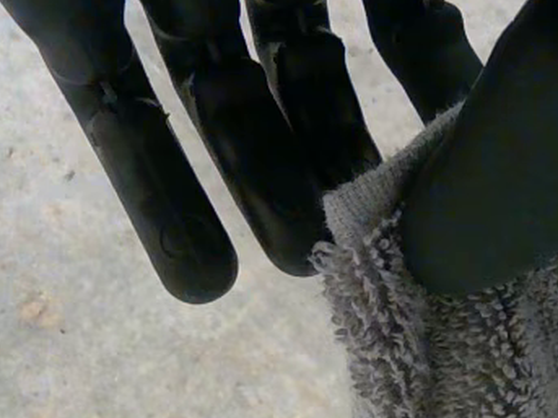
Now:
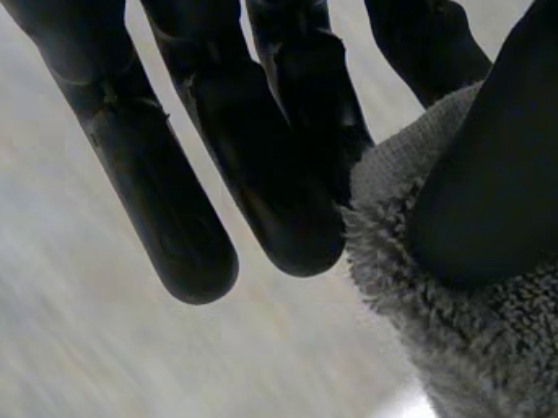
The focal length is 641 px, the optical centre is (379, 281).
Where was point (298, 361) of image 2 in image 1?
out of view
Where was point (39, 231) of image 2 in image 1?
out of view
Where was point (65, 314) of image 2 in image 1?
out of view
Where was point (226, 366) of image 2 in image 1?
out of view
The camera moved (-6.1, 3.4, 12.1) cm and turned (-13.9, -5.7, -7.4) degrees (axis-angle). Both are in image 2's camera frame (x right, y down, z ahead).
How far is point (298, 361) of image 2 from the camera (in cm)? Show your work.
Match in image 1: out of view, so can't triangulate
Depth by eye ≈ 60.4 cm
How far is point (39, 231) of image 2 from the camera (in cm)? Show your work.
Match in image 1: out of view, so can't triangulate
Depth by eye ≈ 53.8 cm
